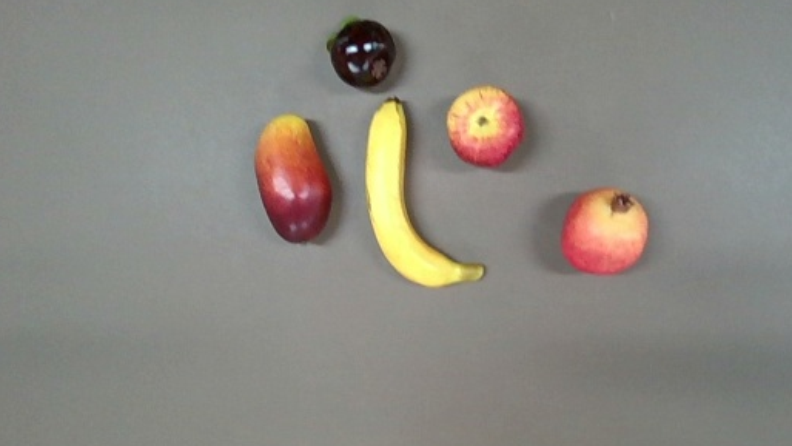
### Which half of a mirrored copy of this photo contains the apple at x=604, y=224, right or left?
left

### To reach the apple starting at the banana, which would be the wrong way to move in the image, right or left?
left

